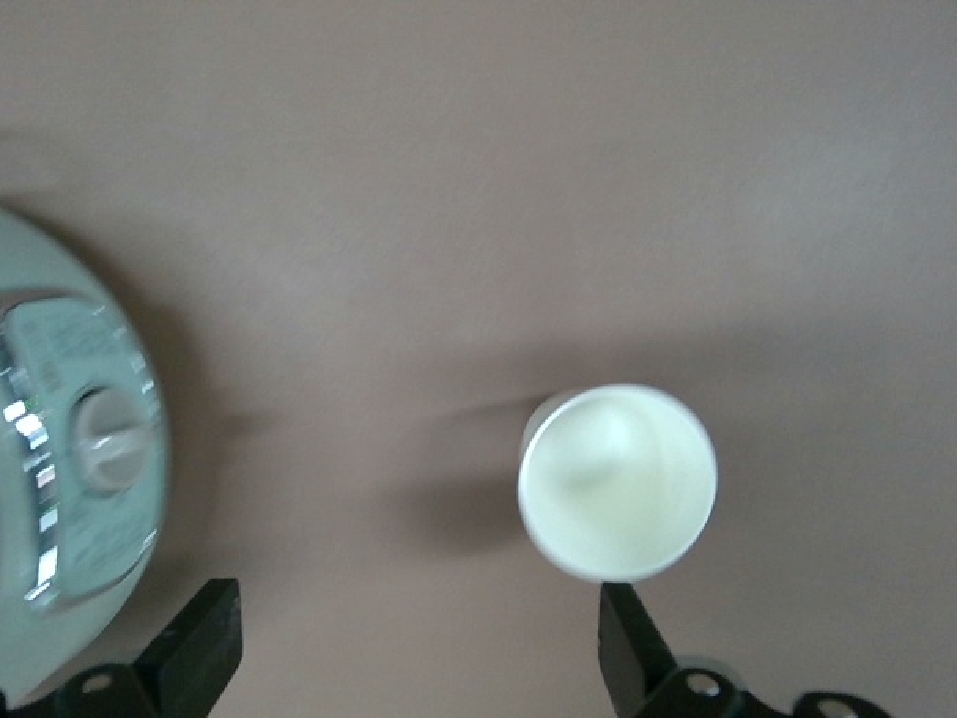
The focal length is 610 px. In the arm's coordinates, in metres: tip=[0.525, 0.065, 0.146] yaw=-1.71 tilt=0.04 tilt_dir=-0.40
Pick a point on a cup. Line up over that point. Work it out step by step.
Cup: at (616, 487)
Where the gripper would land: (436, 488)
Gap right in the image ≈ 0.093 m
Gap up in the image ≈ 0.000 m
Image right, in the arm's axes = (cos(yaw), sin(yaw)) = (cos(-1.71), sin(-1.71)) = (-0.139, -0.990)
Image up, in the arm's axes = (-sin(yaw), cos(yaw)) = (0.990, -0.139)
Move = gap right × image right + gap up × image up = 0.093 × (-0.139, -0.990) + 0.000 × (0.990, -0.139) = (-0.013, -0.092) m
New position = tip + move = (0.525, 0.065) + (-0.013, -0.092) = (0.512, -0.027) m
Length of the move = √((-0.013)² + (-0.092)²) = 0.093 m
Lined up before moving (within 0.02 m)? 0.093 ≥ 0.02, so no
